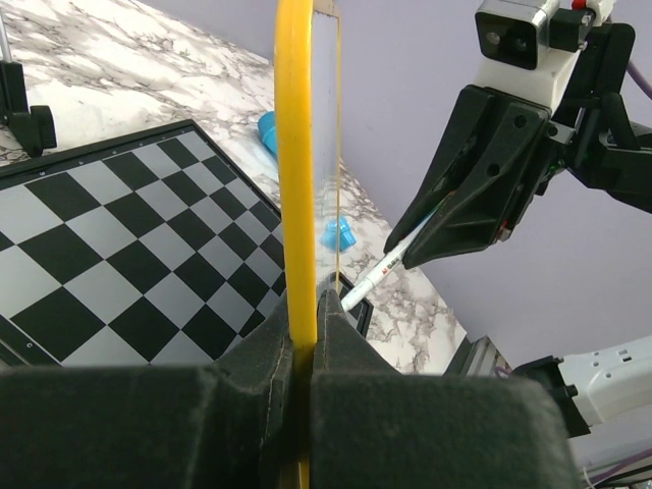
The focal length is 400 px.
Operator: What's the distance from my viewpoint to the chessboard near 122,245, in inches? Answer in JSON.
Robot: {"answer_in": 11.5}
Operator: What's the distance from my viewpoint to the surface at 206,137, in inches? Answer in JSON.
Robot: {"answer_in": 18.3}
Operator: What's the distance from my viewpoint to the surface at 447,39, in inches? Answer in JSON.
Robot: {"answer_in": 29.0}
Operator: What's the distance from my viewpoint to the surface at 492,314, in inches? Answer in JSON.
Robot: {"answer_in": 30.3}
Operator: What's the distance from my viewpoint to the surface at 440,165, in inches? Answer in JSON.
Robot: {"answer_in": 10.5}
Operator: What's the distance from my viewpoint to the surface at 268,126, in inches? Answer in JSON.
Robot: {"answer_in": 23.3}
